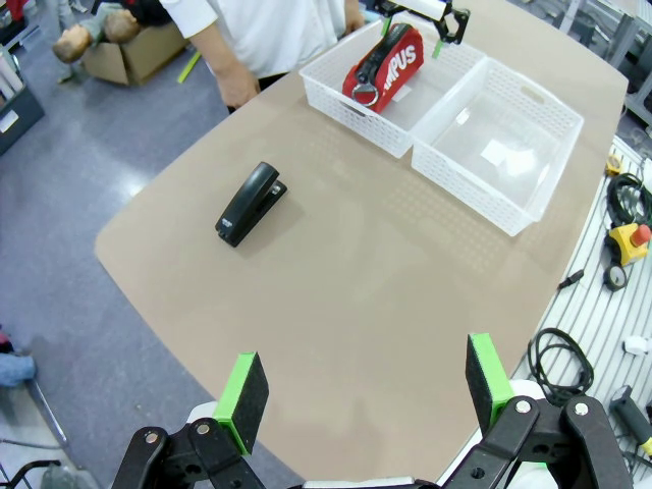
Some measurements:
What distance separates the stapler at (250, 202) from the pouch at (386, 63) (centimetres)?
Approximately 31.5 centimetres.
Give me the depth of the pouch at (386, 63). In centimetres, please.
Approximately 54.1 centimetres.
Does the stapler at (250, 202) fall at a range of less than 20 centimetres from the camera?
Nope.
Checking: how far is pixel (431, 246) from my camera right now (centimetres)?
Approximately 50.6 centimetres.
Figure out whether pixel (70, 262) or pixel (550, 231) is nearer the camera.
Pixel (550, 231).
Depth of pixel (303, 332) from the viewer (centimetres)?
Approximately 46.0 centimetres.
